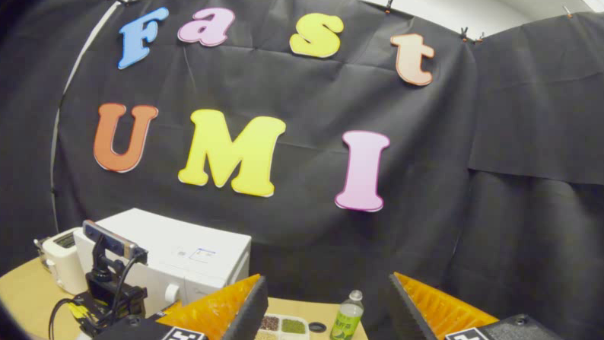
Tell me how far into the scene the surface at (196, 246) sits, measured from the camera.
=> 51.3 centimeters
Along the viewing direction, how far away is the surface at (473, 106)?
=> 77.2 centimeters
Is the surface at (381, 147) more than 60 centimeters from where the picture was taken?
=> Yes
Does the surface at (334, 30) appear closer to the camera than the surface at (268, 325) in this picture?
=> No
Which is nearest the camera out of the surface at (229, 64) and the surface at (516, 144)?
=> The surface at (516, 144)
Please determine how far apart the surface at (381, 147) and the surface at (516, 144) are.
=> 48.6 centimeters
